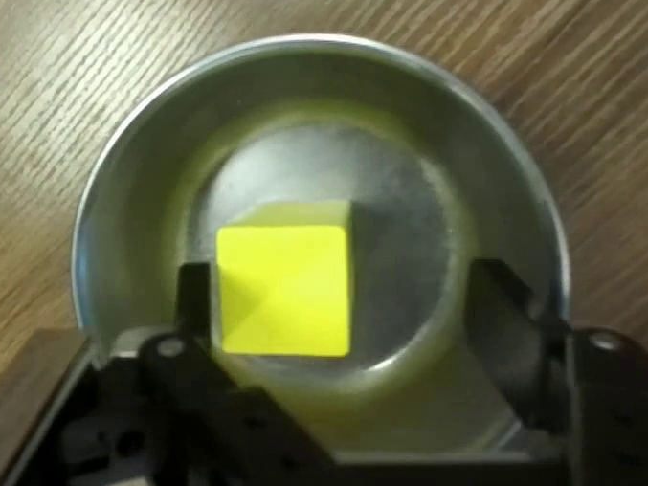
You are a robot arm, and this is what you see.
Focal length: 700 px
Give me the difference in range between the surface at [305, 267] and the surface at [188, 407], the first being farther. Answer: ~5.9 centimeters
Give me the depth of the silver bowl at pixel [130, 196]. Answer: ~19.7 centimeters
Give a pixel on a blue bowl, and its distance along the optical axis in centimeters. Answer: I can't spot any blue bowl.
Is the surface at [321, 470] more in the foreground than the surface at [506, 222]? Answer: Yes
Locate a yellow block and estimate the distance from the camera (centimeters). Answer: [285, 291], 16.0 centimeters
